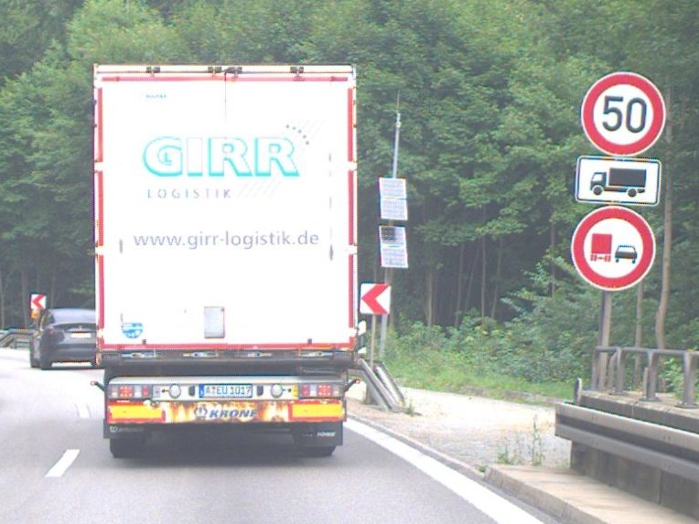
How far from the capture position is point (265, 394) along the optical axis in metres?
30.2

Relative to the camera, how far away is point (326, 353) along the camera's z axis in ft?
97.5

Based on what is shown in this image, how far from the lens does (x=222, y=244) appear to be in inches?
1170

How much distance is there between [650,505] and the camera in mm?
22184

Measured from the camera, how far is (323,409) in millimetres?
30049

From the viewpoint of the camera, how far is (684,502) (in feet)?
73.6

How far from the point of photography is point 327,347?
29.8 m
